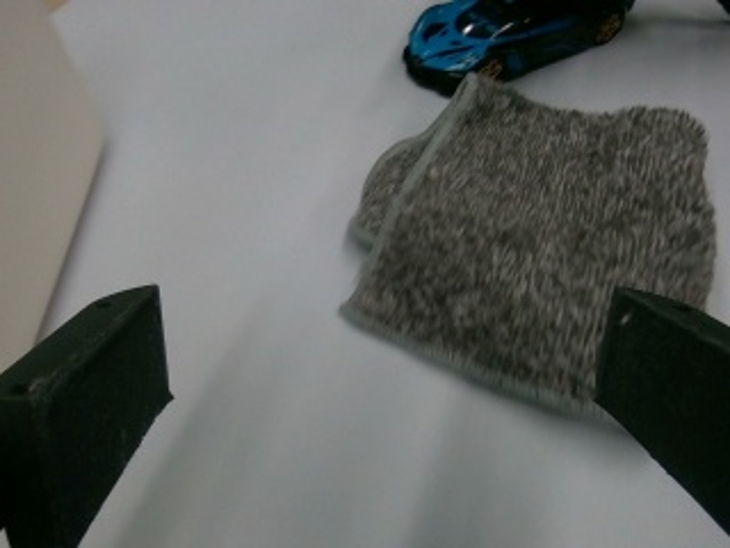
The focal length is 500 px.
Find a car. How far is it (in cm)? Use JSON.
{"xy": [505, 35], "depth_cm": 29.1}
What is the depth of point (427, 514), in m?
0.17
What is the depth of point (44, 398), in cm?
6.1
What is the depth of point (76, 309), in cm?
23.2
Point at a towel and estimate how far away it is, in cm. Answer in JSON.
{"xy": [548, 240], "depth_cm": 20.5}
